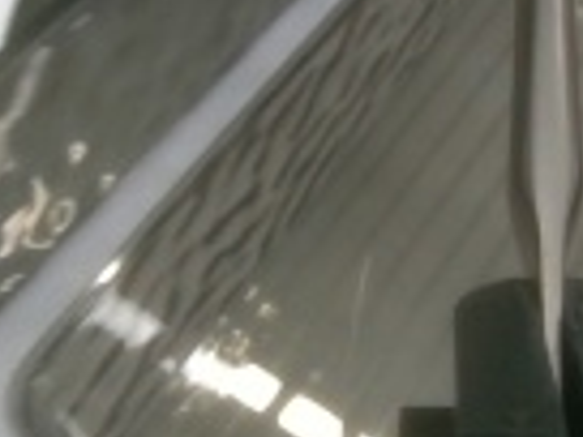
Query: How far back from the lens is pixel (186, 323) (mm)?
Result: 212 mm
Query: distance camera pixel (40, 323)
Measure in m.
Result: 0.238 m
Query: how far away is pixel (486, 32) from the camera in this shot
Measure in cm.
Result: 27.8 cm
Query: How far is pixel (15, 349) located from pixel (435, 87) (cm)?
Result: 13.1 cm
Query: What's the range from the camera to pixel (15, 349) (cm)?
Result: 23.5 cm
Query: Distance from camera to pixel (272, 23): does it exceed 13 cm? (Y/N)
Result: Y
